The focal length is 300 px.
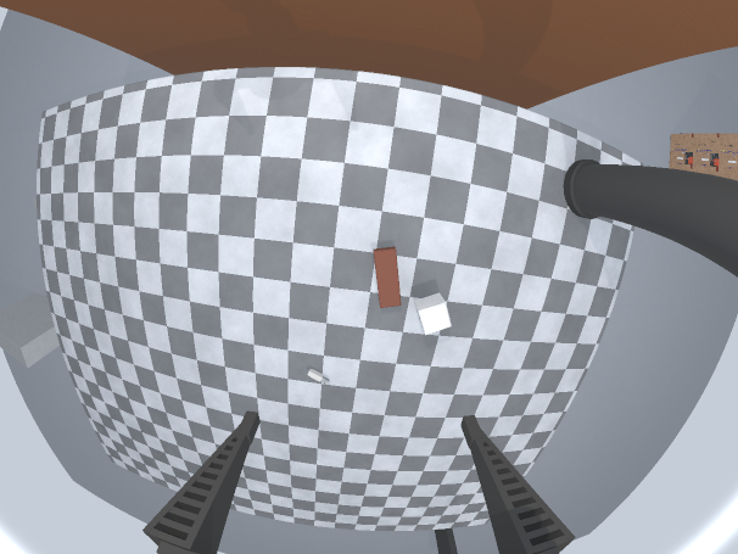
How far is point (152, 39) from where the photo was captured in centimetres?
43.9

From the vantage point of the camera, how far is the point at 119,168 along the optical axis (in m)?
0.34

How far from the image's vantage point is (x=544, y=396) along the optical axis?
47.6 cm

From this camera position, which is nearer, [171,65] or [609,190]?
[609,190]

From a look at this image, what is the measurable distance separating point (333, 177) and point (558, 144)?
0.33 m

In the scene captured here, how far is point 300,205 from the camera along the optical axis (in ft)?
1.21

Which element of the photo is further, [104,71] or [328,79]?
[104,71]

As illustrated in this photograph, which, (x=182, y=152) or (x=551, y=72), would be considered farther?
(x=551, y=72)

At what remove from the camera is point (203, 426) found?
0.49 metres

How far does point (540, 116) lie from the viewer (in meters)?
0.33

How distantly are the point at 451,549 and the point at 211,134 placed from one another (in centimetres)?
239.8

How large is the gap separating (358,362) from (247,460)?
14.32 inches

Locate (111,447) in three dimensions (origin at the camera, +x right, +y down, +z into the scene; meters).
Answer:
(-0.753, 0.502, 0.546)

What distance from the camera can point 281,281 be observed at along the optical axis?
15.74 inches

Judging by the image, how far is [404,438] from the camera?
0.49 meters

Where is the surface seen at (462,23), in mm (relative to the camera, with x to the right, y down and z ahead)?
(178, -480, 407)

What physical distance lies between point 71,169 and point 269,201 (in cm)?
43.1
